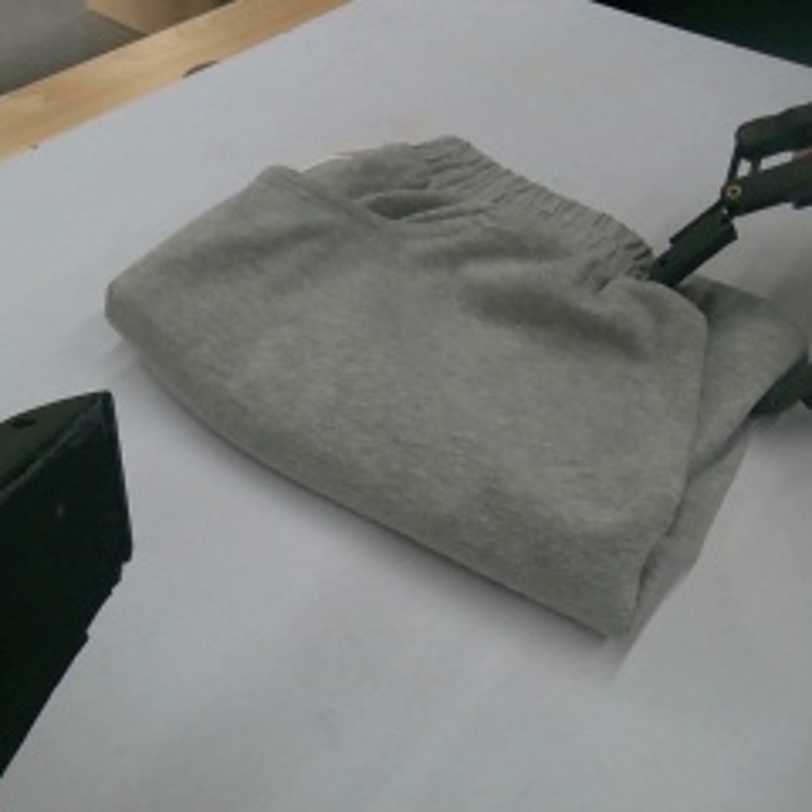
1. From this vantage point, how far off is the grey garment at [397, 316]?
28.6 cm
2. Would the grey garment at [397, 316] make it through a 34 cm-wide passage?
Yep
